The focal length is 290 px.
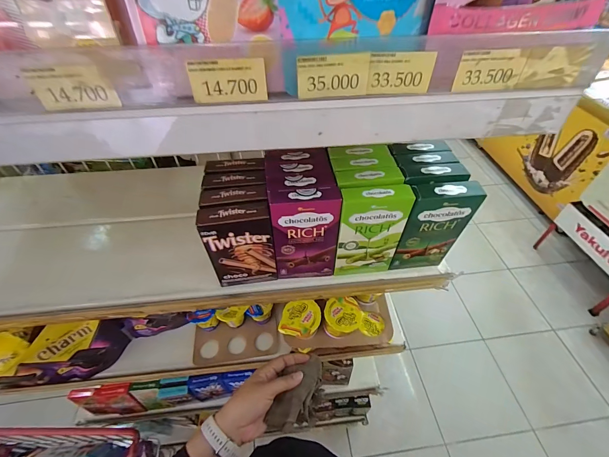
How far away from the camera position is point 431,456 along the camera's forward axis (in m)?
1.203

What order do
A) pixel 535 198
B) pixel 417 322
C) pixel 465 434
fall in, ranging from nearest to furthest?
pixel 465 434, pixel 417 322, pixel 535 198

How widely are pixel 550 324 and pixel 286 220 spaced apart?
1.803 metres

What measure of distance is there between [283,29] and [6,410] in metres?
1.975

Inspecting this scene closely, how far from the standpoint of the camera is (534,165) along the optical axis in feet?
6.560

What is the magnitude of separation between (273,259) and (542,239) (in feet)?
6.842

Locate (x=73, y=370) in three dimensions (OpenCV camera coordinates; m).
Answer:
(-0.475, 0.291, 0.605)

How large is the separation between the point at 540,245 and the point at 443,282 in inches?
73.22

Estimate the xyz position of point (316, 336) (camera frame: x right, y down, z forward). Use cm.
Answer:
(2.5, 23.0, 62.9)

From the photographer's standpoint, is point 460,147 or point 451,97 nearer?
point 451,97

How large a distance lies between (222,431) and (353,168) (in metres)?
0.397

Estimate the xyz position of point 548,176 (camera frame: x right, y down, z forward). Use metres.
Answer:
(1.577, -0.333, 1.902)

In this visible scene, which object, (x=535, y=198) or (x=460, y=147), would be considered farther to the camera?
(x=460, y=147)

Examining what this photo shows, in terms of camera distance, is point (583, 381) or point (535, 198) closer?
point (583, 381)

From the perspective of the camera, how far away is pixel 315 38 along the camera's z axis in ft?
0.662

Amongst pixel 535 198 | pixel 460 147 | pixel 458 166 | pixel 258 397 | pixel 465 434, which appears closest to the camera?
pixel 458 166

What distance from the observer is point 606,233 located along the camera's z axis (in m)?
1.461

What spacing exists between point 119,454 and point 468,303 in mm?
1623

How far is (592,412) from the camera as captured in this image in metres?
1.311

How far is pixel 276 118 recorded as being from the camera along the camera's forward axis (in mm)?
234

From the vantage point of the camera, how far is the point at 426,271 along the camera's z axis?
467mm

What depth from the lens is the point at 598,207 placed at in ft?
4.840

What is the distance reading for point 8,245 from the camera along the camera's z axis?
0.564 meters
